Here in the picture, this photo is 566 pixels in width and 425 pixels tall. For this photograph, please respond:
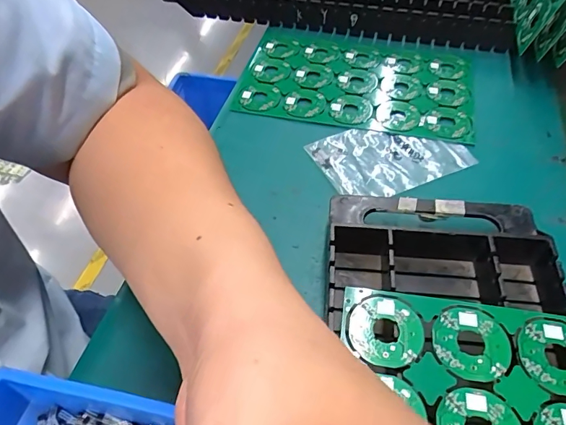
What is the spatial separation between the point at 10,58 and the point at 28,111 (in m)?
0.03

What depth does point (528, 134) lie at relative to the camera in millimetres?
372

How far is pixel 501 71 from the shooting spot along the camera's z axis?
1.410 ft

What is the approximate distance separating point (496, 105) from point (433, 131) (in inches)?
2.73

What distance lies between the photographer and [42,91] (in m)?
0.25

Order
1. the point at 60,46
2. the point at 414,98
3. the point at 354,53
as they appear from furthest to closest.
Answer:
the point at 354,53 → the point at 414,98 → the point at 60,46

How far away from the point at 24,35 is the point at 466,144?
1.066 ft

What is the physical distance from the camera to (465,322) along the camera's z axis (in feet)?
0.77

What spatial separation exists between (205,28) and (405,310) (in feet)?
8.93

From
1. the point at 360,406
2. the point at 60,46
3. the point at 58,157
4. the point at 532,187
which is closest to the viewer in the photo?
the point at 360,406

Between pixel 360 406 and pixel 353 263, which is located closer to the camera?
pixel 360 406

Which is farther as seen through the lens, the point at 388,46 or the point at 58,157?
the point at 388,46

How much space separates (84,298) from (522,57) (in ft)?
1.73

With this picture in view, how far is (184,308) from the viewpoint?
6.51 inches

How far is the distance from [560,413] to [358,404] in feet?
0.50

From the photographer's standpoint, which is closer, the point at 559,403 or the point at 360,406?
the point at 360,406

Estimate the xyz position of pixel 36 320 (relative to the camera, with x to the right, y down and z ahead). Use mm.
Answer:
(-184, 80, 326)

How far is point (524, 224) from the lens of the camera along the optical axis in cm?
29.6

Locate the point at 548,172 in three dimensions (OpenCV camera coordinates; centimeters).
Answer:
(21.3, -3.2, 35.0)

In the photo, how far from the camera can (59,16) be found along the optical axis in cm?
25.3

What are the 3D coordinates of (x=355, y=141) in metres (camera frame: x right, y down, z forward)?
(0.063, -0.061, 0.376)

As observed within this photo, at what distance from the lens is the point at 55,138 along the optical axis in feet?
0.90

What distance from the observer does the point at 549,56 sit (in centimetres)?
40.6
